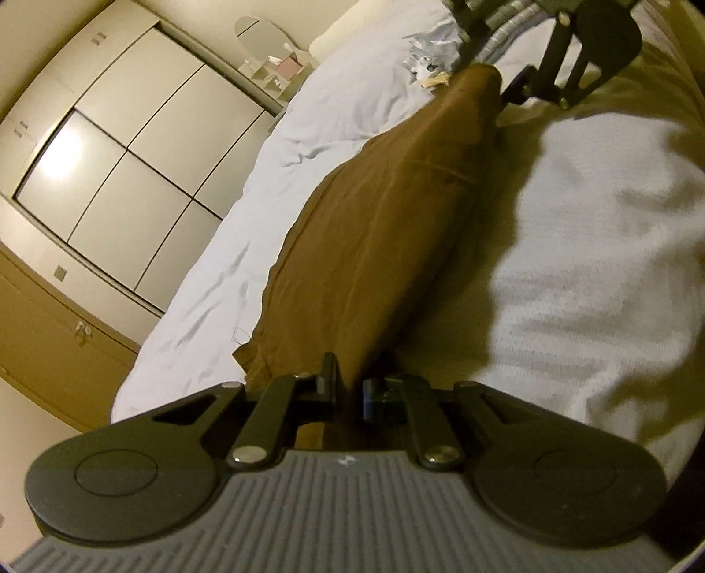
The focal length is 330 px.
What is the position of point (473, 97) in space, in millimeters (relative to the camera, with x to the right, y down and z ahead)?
(75, -112, 164)

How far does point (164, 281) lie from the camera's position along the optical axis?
2.052m

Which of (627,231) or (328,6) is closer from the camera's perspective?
(627,231)

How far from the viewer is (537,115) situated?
0.610 feet

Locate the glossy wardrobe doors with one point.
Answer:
[66, 159]

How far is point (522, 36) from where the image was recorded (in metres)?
0.242

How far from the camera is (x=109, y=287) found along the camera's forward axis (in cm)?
185.8

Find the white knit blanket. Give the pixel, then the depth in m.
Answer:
(595, 247), 0.116 m

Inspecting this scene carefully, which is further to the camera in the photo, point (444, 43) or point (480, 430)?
point (444, 43)

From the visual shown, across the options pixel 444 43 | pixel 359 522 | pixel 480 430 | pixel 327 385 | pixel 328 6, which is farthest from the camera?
pixel 328 6

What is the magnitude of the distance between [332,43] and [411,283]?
170.8 centimetres

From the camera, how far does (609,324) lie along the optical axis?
0.097 meters

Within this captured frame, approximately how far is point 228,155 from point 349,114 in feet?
6.845

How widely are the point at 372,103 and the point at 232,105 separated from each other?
2314 mm

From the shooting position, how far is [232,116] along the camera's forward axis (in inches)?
89.67

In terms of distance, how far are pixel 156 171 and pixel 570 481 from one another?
2.610 metres

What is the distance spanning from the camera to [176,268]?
2102mm

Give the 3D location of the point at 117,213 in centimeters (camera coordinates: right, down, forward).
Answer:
(-165.1, -50.8, 185.7)

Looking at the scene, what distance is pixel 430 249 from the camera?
0.510 feet
